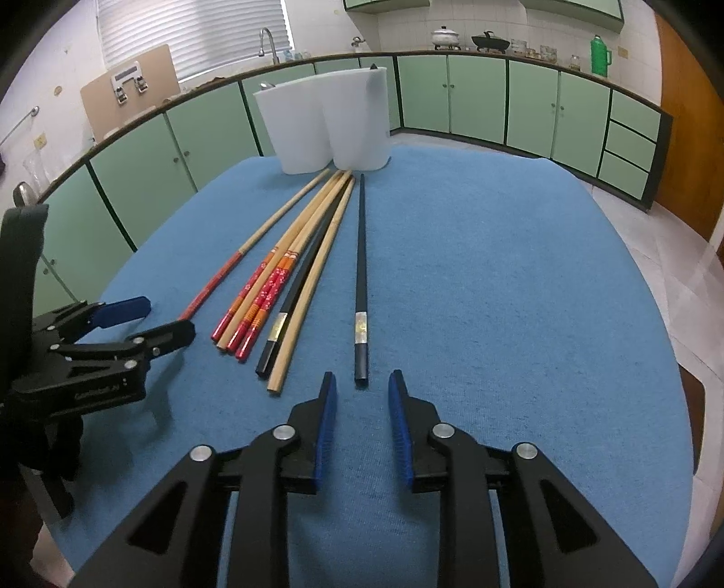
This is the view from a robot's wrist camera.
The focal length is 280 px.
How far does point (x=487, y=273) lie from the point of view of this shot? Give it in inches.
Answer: Somewhere near 6.6 in.
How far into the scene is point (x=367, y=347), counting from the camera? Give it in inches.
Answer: 5.6 in.
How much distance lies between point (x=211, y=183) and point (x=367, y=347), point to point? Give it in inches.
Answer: I'd say 17.1 in.
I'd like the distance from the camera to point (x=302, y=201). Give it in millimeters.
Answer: It's about 269 mm away.
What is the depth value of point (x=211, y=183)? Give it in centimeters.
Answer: About 39.6 cm.
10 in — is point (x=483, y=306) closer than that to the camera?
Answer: Yes
